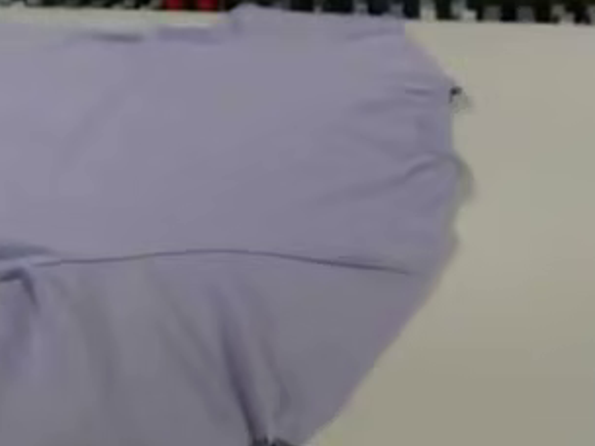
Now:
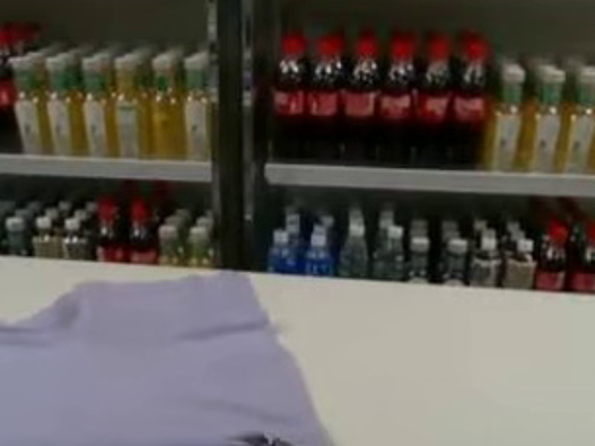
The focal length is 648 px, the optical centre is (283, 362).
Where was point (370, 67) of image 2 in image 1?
out of view
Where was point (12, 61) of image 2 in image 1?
out of view
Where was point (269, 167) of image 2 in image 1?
out of view
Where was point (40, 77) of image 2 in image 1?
out of view
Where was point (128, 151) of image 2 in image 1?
out of view
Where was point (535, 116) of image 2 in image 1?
out of view
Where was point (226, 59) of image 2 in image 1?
out of view
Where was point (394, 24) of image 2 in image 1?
out of view
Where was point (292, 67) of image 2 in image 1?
out of view
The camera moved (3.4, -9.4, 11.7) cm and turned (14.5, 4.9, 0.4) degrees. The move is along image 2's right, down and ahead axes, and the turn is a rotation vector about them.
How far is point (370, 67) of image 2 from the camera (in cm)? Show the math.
Match in image 1: out of view, so can't triangulate
Depth ≈ 125.5 cm
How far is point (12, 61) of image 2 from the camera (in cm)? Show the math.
Match in image 1: out of view, so can't triangulate
Depth ≈ 129.4 cm
